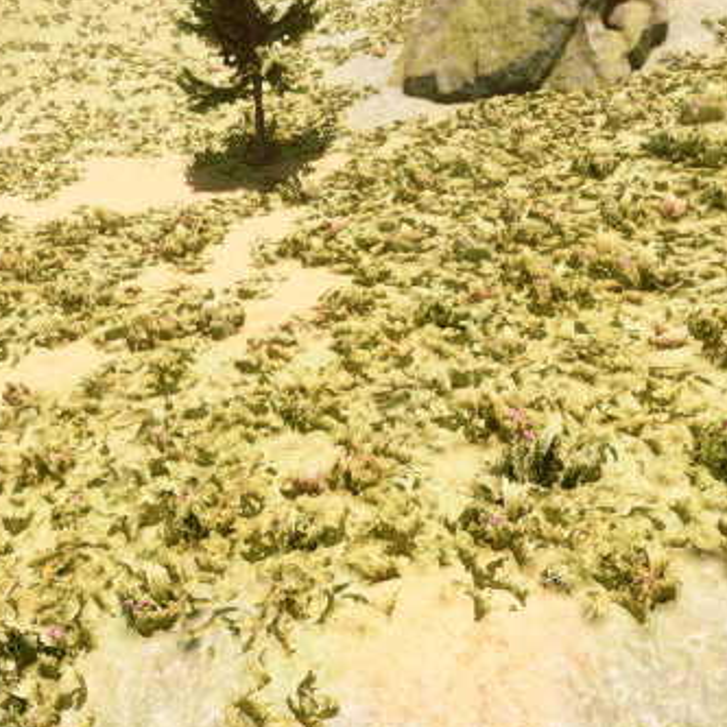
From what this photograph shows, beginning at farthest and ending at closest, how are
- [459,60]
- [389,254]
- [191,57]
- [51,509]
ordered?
1. [191,57]
2. [459,60]
3. [389,254]
4. [51,509]

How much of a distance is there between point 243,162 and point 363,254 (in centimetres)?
702

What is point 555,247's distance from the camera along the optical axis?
997 cm

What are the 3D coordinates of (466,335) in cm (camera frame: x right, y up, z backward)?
(112, 29, -797)

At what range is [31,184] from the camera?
15525 millimetres

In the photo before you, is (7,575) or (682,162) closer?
(7,575)

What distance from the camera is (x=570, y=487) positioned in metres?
5.53

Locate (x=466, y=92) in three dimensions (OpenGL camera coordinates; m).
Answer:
(2.13, 5.74, -15.57)

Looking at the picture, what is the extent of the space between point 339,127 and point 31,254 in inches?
316

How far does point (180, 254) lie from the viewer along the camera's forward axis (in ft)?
38.7

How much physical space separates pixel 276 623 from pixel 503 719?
1.64 meters

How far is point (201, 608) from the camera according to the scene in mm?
5061

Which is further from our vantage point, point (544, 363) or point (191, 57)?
point (191, 57)

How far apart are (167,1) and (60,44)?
12.7 ft

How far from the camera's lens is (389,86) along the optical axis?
57.6 feet

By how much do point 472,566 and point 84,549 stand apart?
3478mm

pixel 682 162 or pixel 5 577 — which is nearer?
pixel 5 577

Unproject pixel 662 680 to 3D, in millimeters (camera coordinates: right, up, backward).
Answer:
(1825, -1958, -4310)

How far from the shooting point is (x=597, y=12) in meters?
14.8

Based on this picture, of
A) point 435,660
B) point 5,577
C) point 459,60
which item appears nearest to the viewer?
point 435,660

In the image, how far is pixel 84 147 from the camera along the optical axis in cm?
1796

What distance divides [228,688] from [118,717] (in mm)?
940

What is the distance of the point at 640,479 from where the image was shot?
5568 millimetres
